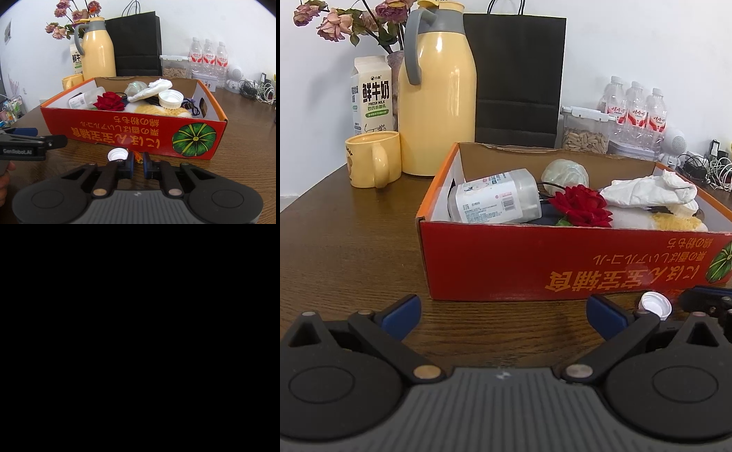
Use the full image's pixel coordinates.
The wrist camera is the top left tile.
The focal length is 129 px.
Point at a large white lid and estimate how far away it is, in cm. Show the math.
Location: (170, 100)
Edges: (158, 96), (182, 101)
Apparent size = √((182 − 158)² + (101 − 96)²) = 25 px
Actual size ≈ 3.8 cm
Depth = focal length × actual size ÷ apparent size = 129 × 3.8 ÷ 25 = 19.6 cm
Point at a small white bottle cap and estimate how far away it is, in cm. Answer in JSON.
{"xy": [117, 154], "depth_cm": 18.1}
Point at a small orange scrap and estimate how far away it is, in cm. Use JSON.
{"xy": [138, 156], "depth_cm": 17.8}
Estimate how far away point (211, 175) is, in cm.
6.7
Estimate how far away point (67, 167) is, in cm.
16.8
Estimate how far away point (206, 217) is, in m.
0.04
